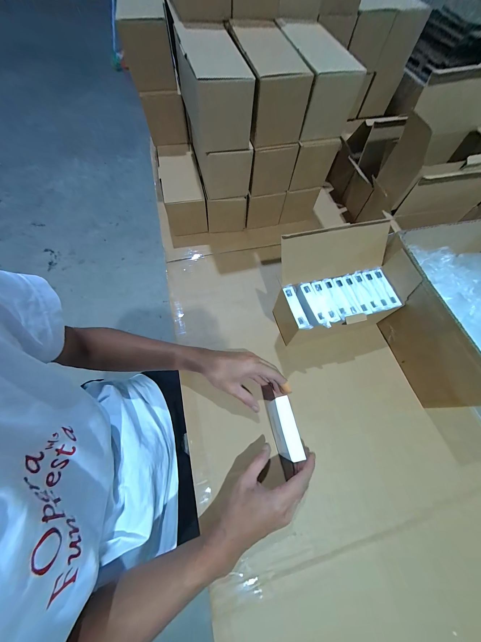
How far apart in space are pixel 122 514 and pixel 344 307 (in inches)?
20.20

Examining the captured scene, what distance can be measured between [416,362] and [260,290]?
0.34 meters

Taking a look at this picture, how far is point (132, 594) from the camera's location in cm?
26.7

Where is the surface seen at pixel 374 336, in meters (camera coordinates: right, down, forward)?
(0.293, 0.034, 0.471)

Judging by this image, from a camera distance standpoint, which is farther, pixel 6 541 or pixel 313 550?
pixel 313 550

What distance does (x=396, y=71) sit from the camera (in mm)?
580

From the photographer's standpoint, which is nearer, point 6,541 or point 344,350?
point 6,541

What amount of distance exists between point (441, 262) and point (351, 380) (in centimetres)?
33.2

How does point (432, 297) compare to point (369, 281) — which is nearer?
point (432, 297)

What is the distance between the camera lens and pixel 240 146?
1.323 ft

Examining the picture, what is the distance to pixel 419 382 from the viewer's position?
40.1 centimetres

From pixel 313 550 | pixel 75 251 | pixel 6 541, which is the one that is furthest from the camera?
pixel 75 251

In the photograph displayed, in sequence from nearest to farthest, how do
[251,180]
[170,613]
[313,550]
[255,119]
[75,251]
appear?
[170,613] → [313,550] → [255,119] → [251,180] → [75,251]

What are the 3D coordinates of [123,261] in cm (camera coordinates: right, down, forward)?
(-78.4, -40.2, 144.7)

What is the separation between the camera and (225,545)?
27.3 centimetres

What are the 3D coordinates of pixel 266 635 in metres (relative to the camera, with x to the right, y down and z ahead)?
(0.035, 0.421, 0.288)

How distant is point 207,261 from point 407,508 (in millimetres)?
614

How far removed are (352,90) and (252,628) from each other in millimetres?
842

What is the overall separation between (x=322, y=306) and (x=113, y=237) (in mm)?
1679

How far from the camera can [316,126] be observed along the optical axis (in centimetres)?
41.4

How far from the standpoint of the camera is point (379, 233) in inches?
15.44

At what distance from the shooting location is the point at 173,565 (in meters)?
0.28

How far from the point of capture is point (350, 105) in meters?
0.40
